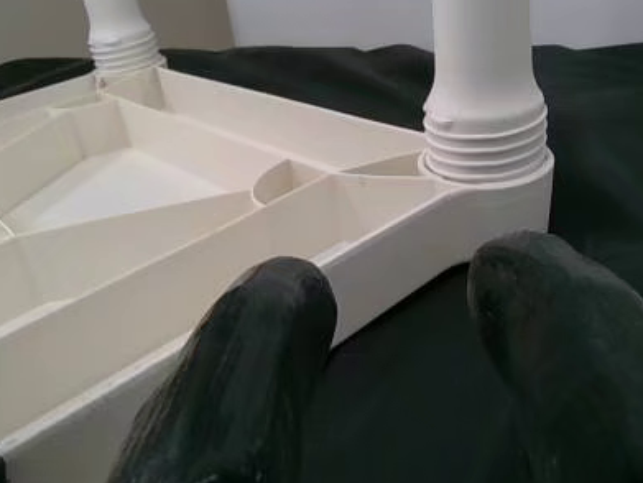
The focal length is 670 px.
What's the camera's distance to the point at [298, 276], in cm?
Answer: Along the camera's viewing axis, the point at [298, 276] is 8.9 cm out.
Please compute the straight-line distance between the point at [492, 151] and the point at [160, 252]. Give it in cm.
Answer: The 3D distance between the point at [492, 151] and the point at [160, 252] comes to 11.7 cm.
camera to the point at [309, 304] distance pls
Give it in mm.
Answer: Along the camera's viewing axis, the point at [309, 304] is 85 mm out.
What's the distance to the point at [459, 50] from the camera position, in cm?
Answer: Looking through the camera, the point at [459, 50] is about 19.3 cm away.
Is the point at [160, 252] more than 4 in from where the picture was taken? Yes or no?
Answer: Yes.
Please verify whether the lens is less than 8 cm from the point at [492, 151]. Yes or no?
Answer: No.
